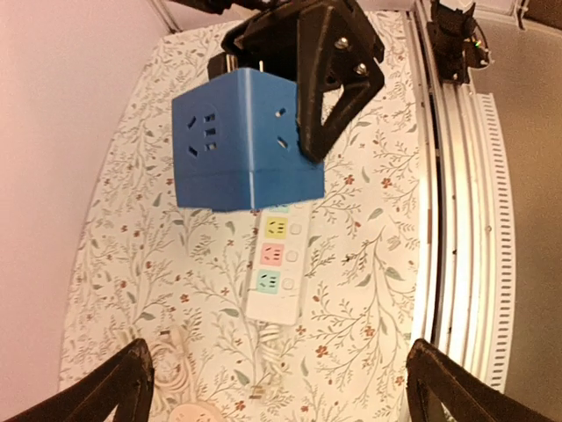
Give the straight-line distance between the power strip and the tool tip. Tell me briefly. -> Something like 352 millimetres.
